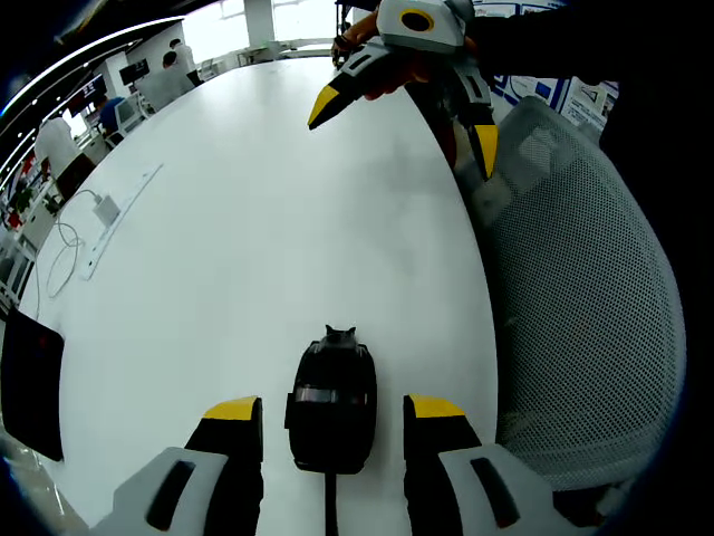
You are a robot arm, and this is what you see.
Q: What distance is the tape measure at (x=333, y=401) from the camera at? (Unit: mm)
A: 101 mm.
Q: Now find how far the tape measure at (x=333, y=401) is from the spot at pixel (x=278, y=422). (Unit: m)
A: 0.102 m.
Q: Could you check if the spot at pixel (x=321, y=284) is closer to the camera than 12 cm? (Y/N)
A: N.
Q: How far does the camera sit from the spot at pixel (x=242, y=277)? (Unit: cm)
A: 23.1 cm.
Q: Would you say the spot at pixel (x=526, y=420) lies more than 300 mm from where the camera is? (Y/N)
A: N.
